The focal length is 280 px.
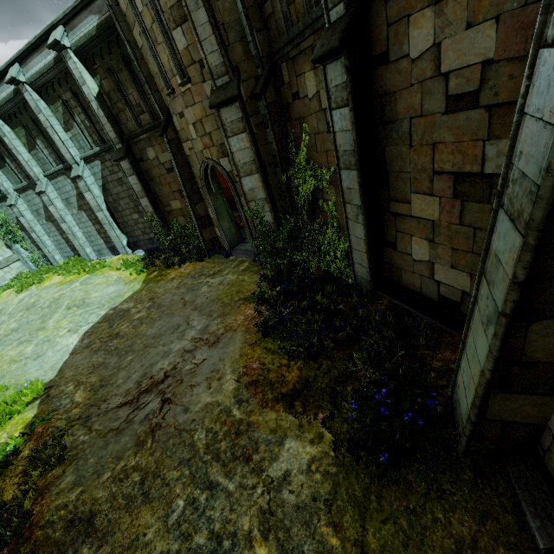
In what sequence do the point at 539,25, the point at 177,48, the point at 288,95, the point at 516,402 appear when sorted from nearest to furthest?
1. the point at 539,25
2. the point at 516,402
3. the point at 288,95
4. the point at 177,48

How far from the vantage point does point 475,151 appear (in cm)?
399

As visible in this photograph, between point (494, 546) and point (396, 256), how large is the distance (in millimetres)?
4758

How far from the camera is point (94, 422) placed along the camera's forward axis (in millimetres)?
6211

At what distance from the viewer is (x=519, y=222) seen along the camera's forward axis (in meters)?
2.21

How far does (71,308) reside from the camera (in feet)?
39.6

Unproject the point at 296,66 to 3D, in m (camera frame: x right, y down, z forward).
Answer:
(0.48, -5.17, 6.79)

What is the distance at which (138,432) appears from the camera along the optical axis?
5.73 meters

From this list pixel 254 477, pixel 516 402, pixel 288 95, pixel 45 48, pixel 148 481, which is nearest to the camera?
pixel 516 402

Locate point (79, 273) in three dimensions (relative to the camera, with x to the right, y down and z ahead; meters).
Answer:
(-11.38, -0.17, 15.94)

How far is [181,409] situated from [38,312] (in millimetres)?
11390

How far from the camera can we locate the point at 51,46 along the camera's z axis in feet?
36.9

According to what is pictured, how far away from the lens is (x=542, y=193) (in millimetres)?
1831

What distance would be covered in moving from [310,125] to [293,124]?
0.87m

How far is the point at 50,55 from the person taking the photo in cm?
1212

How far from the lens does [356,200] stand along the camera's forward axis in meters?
6.01

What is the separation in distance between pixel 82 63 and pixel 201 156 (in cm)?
763

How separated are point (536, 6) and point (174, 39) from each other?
861 cm

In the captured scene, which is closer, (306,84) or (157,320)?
(306,84)

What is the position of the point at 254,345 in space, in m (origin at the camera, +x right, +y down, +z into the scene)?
(-0.54, 1.70, 6.82)

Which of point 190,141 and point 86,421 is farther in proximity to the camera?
point 190,141

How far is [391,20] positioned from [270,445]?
7090mm

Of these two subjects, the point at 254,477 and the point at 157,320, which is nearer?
the point at 254,477
